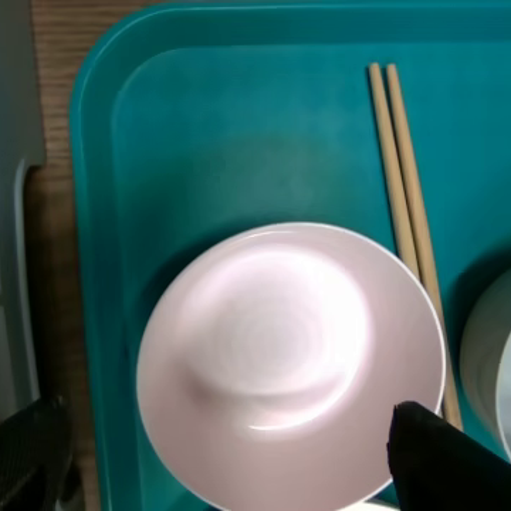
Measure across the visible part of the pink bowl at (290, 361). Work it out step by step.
Actual size ≈ 11.7 cm
Edge pixels: (138, 366), (444, 366)
Size in the image = 444 - 138 = 306 px
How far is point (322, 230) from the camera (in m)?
0.170
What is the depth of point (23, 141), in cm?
18.4
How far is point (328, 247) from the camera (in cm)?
19.4
